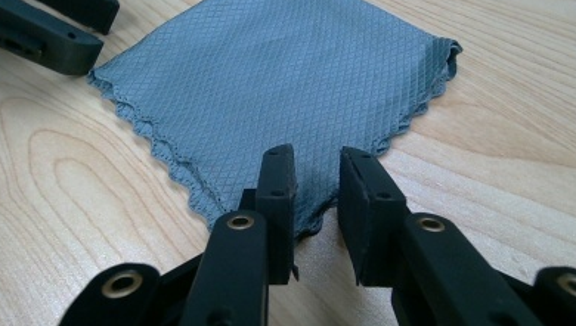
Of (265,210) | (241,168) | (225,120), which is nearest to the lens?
(265,210)

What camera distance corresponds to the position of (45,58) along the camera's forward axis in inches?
5.42

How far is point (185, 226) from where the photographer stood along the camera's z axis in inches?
4.36

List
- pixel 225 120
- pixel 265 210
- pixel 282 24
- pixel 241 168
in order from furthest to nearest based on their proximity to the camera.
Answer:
pixel 282 24 > pixel 225 120 > pixel 241 168 > pixel 265 210

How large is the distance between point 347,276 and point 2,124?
0.16 meters

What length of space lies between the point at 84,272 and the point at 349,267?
86 millimetres

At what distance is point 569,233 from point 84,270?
0.518 feet

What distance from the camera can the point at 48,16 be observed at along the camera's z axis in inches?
5.12

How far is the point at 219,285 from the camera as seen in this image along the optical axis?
0.05m

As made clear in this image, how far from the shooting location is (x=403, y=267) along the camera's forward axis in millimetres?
65

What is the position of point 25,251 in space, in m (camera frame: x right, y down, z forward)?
(-0.089, 0.030, 0.109)

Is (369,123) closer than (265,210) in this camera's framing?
No

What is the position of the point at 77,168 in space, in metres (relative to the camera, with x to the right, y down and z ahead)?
(-0.082, 0.002, 0.125)

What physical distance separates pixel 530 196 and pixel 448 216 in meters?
0.03

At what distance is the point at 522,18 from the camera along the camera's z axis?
159mm

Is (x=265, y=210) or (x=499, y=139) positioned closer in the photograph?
(x=265, y=210)

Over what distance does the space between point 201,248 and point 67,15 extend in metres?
0.14

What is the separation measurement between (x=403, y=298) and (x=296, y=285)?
0.137ft

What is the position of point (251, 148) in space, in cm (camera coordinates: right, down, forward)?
(-1.4, -0.6, 12.4)

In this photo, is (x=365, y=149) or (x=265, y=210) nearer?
(x=265, y=210)

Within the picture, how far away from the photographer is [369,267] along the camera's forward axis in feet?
0.23

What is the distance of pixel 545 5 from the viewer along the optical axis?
16.4 centimetres

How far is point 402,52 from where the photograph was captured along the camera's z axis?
0.14 m
